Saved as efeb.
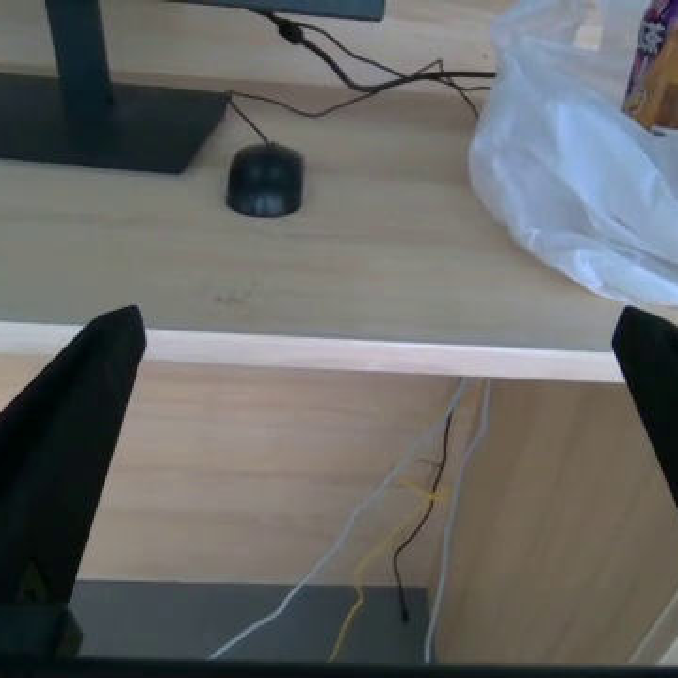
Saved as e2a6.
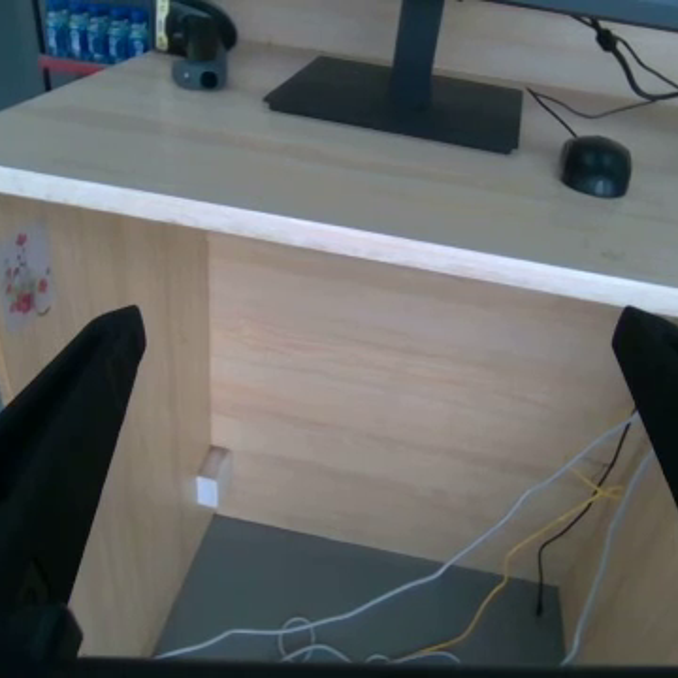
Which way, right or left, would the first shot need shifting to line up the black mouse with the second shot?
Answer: right
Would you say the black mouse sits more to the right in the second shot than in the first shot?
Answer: yes
